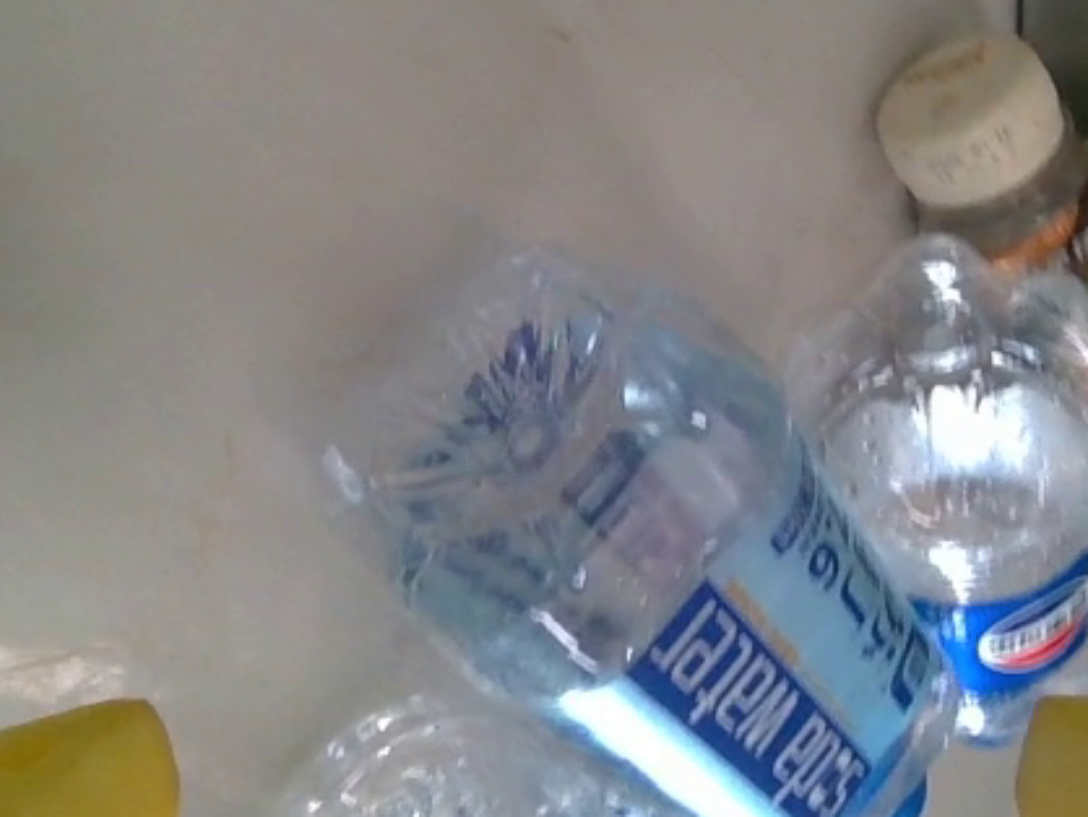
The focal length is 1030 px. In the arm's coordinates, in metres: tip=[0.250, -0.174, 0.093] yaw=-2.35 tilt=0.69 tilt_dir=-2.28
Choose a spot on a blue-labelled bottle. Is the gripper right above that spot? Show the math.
Blue-labelled bottle: pixel (584, 482)
Where the gripper would land: (255, 455)
Offset right in the image ≈ 0.022 m
Offset up in the image ≈ 0.008 m, ignoring height (the point only appears below the landing spot because of the viewpoint)
Image right, in the arm's axes = (cos(yaw), sin(yaw)) = (cos(-2.35), sin(-2.35)) = (-0.703, -0.711)
Image up, in the arm's axes = (-sin(yaw), cos(yaw)) = (0.711, -0.703)
Move = offset right * image right + offset up * image up = 0.022 * (-0.703, -0.711) + 0.008 * (0.711, -0.703) = (-0.010, -0.021) m
Target = tip + move = (0.250, -0.174) + (-0.010, -0.021) = (0.240, -0.195) m
Distance to move = sqrt((-0.010)^2 + (-0.021)^2) = 0.023 m
Lined up (within 0.02 m)? 0.023 >= 0.02, so no
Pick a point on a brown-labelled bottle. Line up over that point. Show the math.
Brown-labelled bottle: pixel (982, 144)
Where the gripper would land: (255, 455)
Offset right in the image ≈ 0.132 m
Offset up in the image ≈ 0.032 m
Image right, in the arm's axes = (cos(yaw), sin(yaw)) = (cos(-2.35), sin(-2.35)) = (-0.703, -0.711)
Image up, in the arm's axes = (-sin(yaw), cos(yaw)) = (0.711, -0.703)
Move = offset right * image right + offset up * image up = 0.132 * (-0.703, -0.711) + 0.032 * (0.711, -0.703) = (-0.070, -0.116) m
Target = tip + move = (0.250, -0.174) + (-0.070, -0.116) = (0.180, -0.290) m
Distance to move = sqrt((-0.070)^2 + (-0.116)^2) = 0.135 m
Lined up before moving (within 0.02 m)? 0.135 >= 0.02, so no
